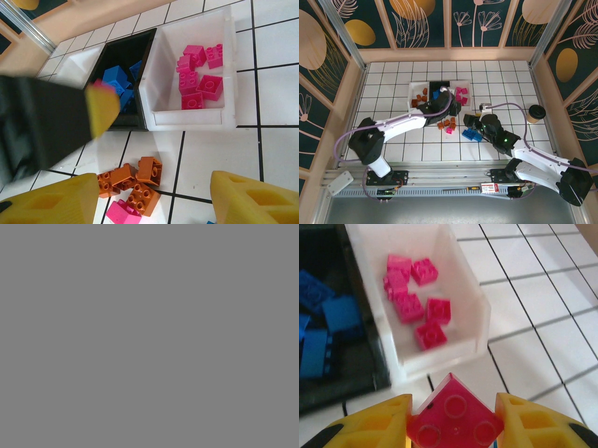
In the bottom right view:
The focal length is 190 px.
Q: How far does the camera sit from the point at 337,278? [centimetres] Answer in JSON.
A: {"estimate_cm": 23.8}
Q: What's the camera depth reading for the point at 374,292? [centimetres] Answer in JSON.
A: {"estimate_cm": 17.3}
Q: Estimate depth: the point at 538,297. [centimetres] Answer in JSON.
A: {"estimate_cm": 34.5}
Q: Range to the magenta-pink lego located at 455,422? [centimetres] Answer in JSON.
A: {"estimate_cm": 6.9}
